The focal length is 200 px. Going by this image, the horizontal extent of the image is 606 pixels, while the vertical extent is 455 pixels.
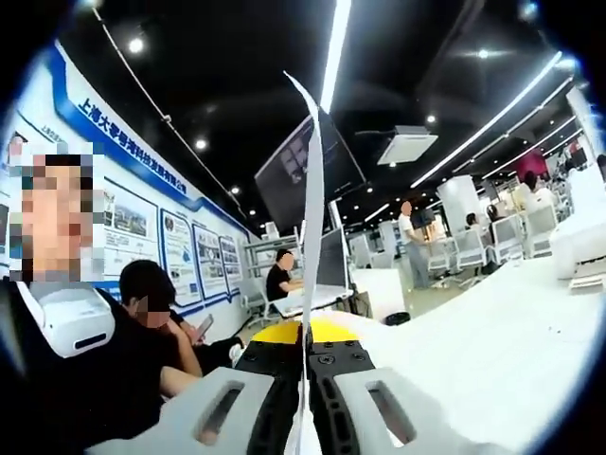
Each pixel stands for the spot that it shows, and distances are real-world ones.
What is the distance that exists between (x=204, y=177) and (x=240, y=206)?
168.4 centimetres

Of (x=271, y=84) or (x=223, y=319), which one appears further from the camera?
(x=223, y=319)

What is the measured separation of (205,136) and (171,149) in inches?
20.05

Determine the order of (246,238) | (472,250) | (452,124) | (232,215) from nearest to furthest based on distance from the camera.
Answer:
(472,250) < (452,124) < (232,215) < (246,238)

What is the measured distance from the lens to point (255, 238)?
589.9 centimetres

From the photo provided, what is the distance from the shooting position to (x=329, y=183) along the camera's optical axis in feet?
2.455

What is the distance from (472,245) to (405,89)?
2.313 metres

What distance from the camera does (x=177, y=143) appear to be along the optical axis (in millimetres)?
2101

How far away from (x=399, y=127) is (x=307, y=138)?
2.572m

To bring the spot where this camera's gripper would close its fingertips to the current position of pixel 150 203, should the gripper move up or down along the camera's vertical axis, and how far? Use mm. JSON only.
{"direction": "up", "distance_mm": 328}

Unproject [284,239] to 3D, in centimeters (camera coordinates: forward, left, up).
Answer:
(487.4, 46.5, -21.4)

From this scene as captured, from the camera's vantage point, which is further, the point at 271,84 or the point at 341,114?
the point at 341,114

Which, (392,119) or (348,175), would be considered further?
(392,119)

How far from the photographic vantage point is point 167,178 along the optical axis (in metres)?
1.941

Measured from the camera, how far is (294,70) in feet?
5.269

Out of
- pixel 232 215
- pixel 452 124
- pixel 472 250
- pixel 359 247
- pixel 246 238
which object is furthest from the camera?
pixel 246 238

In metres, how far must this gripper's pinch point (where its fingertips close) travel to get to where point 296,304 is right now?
0.624

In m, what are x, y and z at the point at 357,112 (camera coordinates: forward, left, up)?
(2.318, -0.738, 1.619)

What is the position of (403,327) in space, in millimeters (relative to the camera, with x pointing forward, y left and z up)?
(522, -318, -308)

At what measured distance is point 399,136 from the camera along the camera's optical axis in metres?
2.500

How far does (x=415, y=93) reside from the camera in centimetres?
192.5

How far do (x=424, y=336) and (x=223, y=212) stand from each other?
4201mm

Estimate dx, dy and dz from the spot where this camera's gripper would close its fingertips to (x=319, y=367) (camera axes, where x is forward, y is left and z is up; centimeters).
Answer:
(-6.3, 0.5, 0.2)

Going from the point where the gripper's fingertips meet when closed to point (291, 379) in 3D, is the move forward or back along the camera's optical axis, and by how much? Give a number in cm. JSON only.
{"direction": "back", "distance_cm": 6.8}

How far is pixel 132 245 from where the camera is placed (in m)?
1.189

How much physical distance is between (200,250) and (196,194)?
2.948 ft

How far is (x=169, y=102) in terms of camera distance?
4.975 feet
